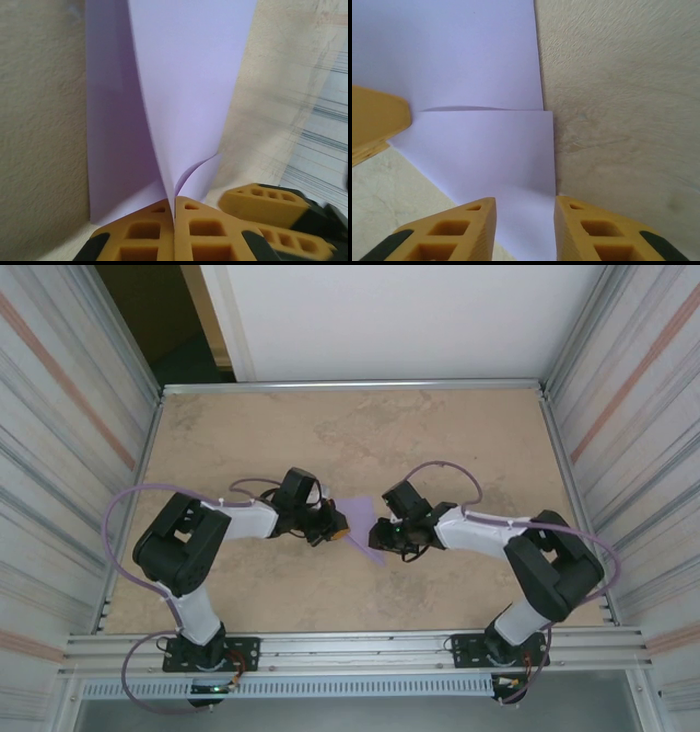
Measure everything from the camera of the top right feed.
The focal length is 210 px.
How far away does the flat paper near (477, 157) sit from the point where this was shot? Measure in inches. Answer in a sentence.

The distance between the lens and the flat paper near (477, 157) is 4.8 inches.

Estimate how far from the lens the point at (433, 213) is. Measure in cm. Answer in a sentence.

Measured from the camera, the point at (433, 213) is 15.5 centimeters away.

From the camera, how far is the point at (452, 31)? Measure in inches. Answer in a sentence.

The z-distance from the camera to the point at (452, 31) is 4.4 inches.

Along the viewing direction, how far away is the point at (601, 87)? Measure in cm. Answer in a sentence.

Seen from the camera, the point at (601, 87) lies at a depth of 8.4 centimeters.

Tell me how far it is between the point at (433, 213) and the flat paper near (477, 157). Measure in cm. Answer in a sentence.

The estimated distance from the flat paper near (477, 157) to the point at (433, 213) is 6.8 centimeters.

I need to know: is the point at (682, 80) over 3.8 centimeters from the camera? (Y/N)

Y

